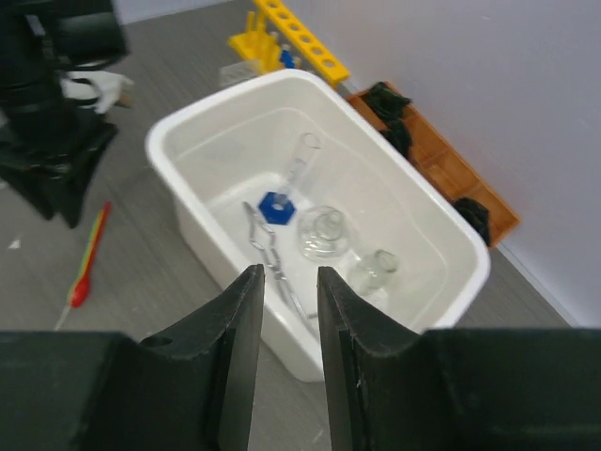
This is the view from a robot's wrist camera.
1. left/right distance from the fingertips to the white bin at <222, 150>
(in centimetres) Use signs: + is right.
-8.9
2. Forward distance along the gripper's pointing direction, fingertips to the white bin at <222, 150>? (in centimetres)
28.8
